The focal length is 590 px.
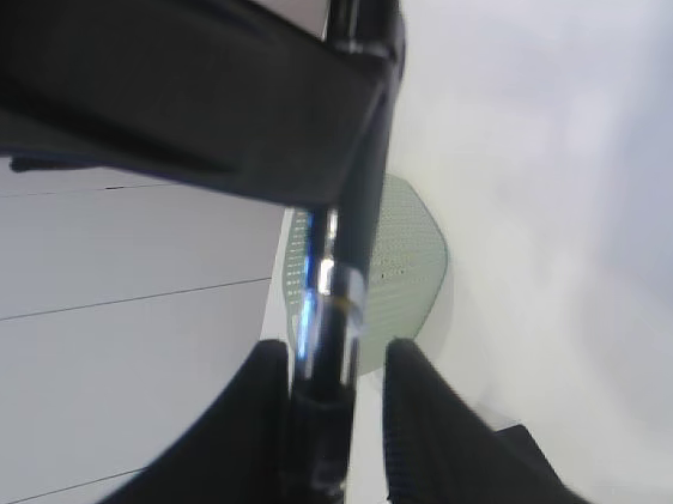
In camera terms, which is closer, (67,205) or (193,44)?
(193,44)

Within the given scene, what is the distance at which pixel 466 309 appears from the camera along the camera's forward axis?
0.511 m

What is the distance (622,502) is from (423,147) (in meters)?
0.310

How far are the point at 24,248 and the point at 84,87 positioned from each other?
1.447m

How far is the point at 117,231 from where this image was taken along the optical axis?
1.448 m

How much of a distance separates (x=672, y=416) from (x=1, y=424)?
3.635 feet

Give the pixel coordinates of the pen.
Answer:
(325, 296)

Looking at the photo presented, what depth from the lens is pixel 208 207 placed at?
158.1 centimetres

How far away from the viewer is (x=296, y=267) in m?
0.661

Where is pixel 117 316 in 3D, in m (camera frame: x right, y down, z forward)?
(-0.476, 0.140, 1.286)

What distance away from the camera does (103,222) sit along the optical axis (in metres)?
1.459

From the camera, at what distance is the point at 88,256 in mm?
1377

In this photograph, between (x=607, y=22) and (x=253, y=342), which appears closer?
(x=607, y=22)

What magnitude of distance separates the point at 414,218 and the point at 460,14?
17.1 centimetres

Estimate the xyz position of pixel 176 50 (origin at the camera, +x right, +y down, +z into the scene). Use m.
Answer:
(-0.021, -0.027, 0.078)

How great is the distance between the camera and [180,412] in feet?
3.865

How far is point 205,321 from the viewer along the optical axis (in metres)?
1.332

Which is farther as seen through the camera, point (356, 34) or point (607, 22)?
point (607, 22)
